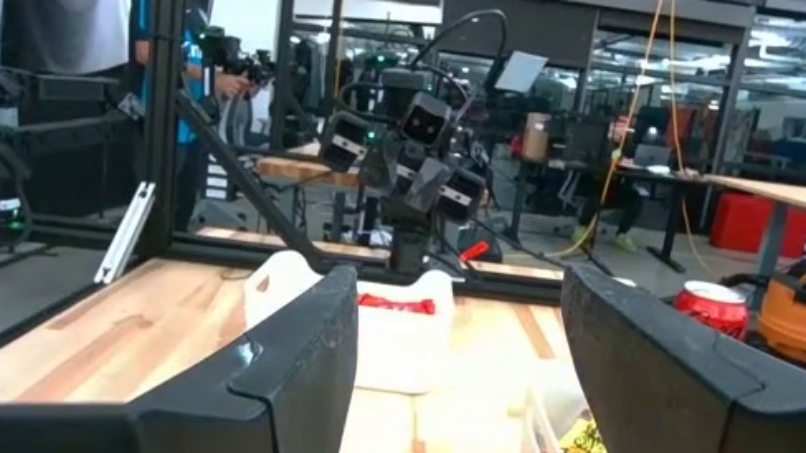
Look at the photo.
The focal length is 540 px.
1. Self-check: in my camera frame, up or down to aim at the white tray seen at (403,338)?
Down.
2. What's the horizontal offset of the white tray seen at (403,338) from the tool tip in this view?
0.03 m to the left.
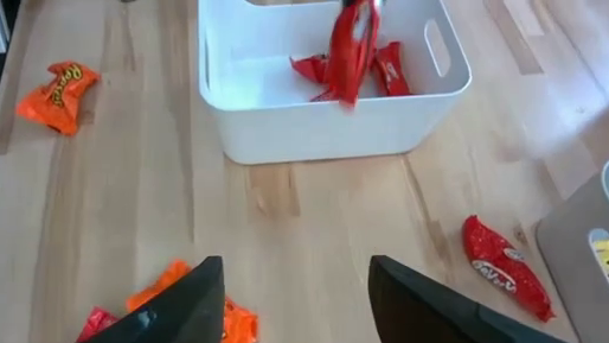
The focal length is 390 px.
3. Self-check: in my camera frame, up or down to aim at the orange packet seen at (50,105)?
Up.
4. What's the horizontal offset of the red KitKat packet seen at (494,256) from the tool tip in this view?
0.15 m to the right.
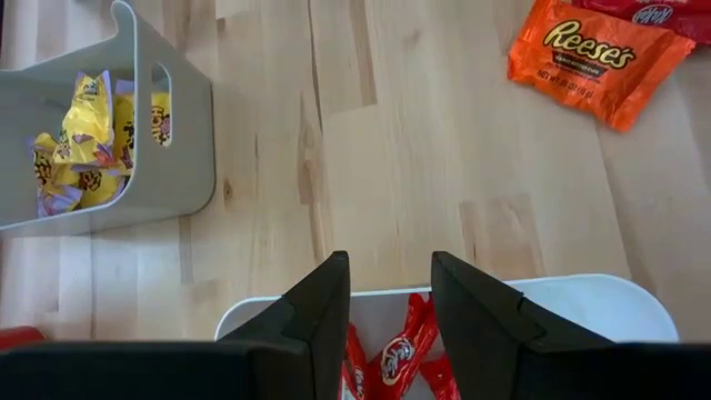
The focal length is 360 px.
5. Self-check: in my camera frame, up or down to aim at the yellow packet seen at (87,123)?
Up.
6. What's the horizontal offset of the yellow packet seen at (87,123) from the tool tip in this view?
0.21 m to the left.
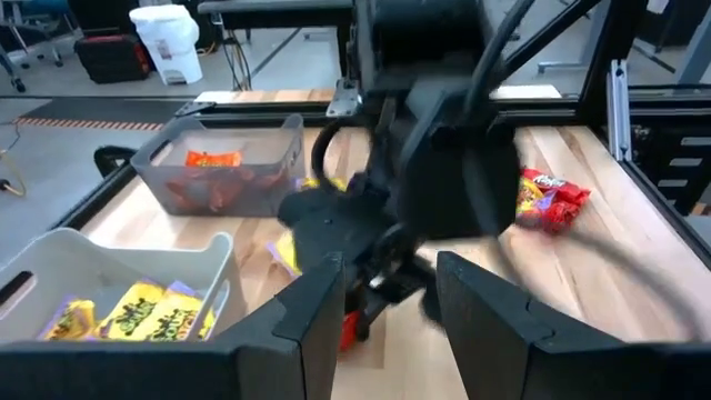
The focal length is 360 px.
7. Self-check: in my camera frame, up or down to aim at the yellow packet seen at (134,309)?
Down.
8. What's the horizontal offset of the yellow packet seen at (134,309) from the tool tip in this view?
0.21 m to the left.
